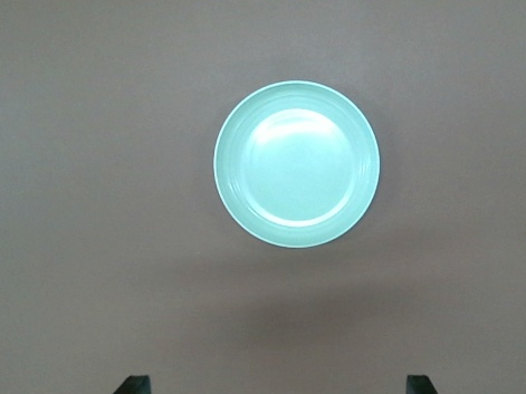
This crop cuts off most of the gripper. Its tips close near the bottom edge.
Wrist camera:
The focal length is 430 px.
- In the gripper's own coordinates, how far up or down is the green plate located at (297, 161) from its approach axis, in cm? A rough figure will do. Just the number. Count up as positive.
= 10
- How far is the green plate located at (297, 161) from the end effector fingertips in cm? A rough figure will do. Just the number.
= 39
